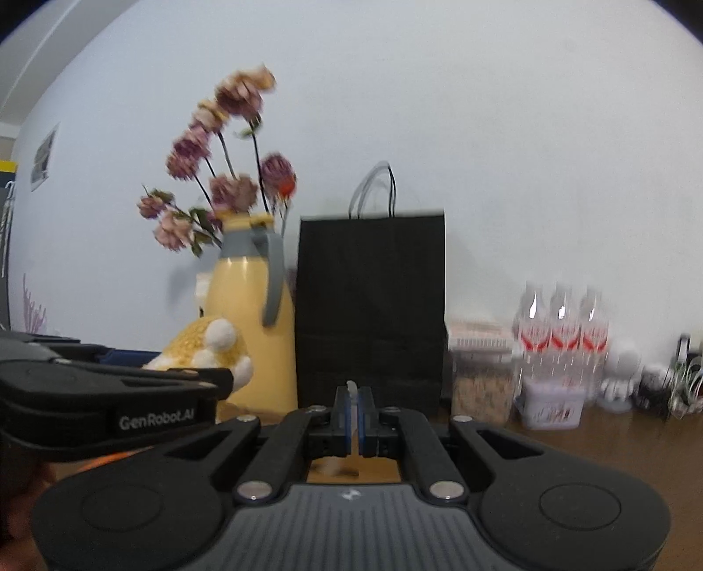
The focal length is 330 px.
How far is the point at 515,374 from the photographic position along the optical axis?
45.3 cm

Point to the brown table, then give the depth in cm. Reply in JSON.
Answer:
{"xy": [615, 444], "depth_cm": 33.6}

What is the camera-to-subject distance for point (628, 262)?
1.536 ft

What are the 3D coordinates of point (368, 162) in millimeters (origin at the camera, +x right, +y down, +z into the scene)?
(32, -307, 597)

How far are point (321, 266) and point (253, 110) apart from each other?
0.907ft

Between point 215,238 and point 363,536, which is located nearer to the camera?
point 363,536

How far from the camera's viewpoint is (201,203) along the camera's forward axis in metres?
0.719

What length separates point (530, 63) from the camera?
460mm

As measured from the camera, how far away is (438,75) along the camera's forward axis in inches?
20.76

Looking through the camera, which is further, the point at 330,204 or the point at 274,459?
the point at 330,204

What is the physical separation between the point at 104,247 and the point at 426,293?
104.9 cm

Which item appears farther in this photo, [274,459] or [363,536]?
[274,459]

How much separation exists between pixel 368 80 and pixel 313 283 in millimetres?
466

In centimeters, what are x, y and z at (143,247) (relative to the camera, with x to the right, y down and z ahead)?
(-61.3, -20.7, 80.1)

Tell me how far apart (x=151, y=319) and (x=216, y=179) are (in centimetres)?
56.2

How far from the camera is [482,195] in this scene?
1.789 ft

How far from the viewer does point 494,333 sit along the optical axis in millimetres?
448

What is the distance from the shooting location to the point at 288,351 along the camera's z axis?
1.529 ft
